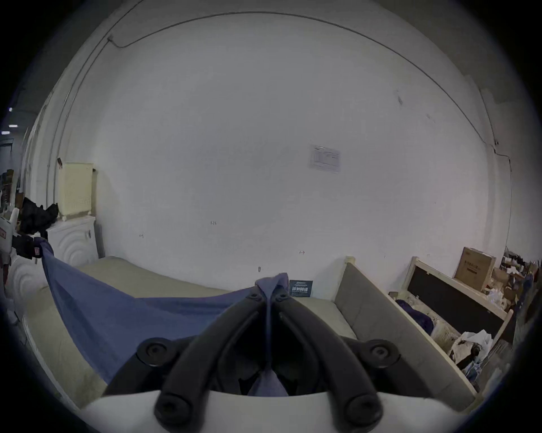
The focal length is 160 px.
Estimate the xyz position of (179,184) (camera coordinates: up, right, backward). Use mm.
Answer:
(221, -618, -951)

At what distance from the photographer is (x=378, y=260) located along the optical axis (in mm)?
1050

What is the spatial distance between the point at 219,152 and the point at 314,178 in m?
0.62

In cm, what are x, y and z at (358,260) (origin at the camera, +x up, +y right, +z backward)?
(-31.8, 64.3, -104.1)

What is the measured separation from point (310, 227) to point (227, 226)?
0.53 metres

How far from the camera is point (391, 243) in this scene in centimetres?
103.4

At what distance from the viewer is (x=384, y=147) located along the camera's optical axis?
92.0cm

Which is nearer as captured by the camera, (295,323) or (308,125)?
(295,323)

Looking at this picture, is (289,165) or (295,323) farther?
(289,165)

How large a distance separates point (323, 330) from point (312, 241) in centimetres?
99.7

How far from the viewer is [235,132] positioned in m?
0.91

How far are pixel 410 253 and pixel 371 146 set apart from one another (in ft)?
3.28

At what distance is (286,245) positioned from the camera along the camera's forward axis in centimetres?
101.9

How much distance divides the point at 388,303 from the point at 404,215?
2.760ft

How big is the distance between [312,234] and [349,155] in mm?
589

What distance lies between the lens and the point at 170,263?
3.339ft

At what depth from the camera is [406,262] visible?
1070mm

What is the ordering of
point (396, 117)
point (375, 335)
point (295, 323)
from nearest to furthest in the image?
point (295, 323) → point (375, 335) → point (396, 117)

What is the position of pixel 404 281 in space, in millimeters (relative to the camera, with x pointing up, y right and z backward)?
(-615, 1268, -1101)

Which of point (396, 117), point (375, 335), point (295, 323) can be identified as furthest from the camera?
point (396, 117)

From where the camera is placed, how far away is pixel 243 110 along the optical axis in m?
0.89

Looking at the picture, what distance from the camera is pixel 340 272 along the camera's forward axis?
3.419 ft

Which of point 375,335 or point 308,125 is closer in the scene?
point 375,335
